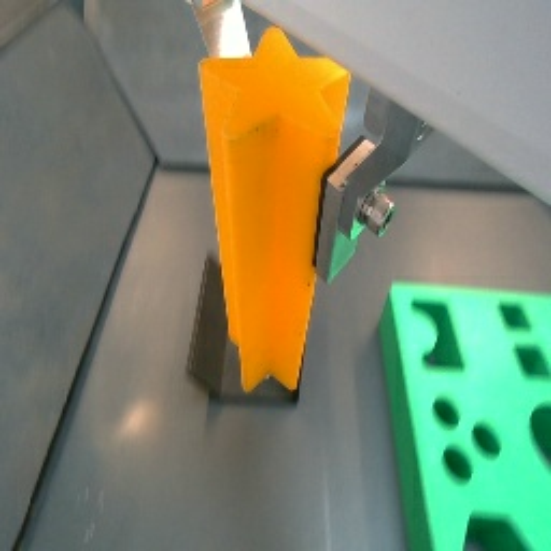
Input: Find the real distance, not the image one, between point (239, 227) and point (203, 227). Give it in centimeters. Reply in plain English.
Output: roughly 33.9 centimetres
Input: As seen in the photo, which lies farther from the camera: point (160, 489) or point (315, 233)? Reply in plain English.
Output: Farther: point (160, 489)
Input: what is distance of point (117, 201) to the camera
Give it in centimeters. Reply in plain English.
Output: The camera is 45.0 centimetres from point (117, 201).
